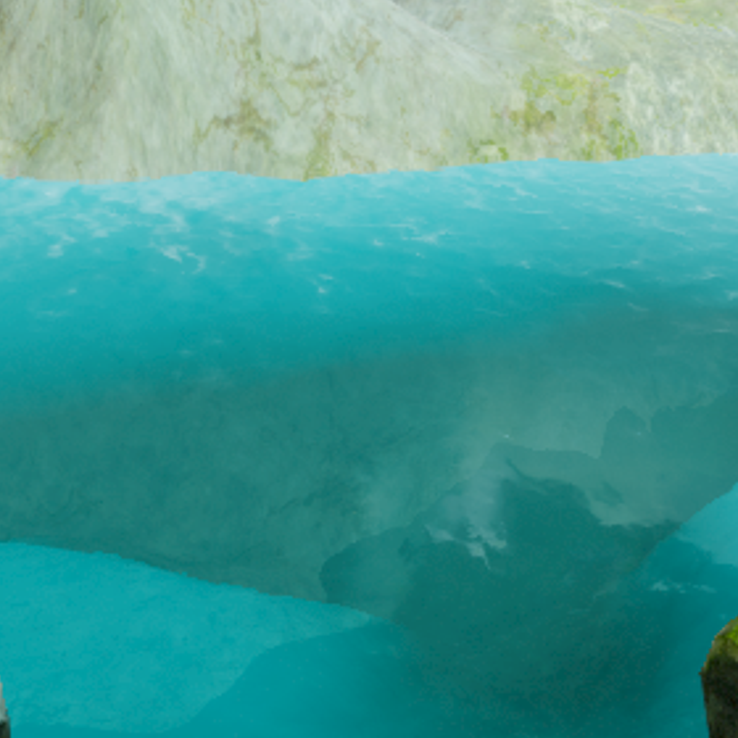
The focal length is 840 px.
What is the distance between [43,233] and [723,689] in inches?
1076

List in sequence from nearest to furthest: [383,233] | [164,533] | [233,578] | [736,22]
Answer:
[233,578]
[164,533]
[383,233]
[736,22]

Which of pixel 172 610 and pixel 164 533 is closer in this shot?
pixel 172 610

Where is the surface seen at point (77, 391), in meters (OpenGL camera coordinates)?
(-7.61, -0.44, -25.69)

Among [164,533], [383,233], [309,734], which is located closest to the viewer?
[309,734]

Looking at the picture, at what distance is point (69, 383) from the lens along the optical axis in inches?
1012

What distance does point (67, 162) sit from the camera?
29.7 meters

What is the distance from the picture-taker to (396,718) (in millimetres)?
14294

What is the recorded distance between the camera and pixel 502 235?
1158 inches

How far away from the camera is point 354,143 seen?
101 feet

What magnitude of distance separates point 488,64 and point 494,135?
11.0 feet

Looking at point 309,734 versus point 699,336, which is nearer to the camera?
point 309,734

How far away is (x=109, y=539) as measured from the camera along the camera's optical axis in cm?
2299

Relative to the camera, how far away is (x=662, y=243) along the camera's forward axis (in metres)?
30.5

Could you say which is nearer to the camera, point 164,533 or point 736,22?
point 164,533

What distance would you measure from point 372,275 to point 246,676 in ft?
52.4

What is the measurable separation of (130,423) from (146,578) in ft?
33.5

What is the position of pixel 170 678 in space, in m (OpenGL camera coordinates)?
(-2.68, -4.42, -13.67)

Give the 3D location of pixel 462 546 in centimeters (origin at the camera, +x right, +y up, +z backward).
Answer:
(261, -456, -2248)

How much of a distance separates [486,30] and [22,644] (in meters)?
30.6

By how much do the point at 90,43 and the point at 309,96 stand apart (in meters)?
7.01

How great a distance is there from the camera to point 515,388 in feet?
87.3

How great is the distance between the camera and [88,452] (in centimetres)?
2515
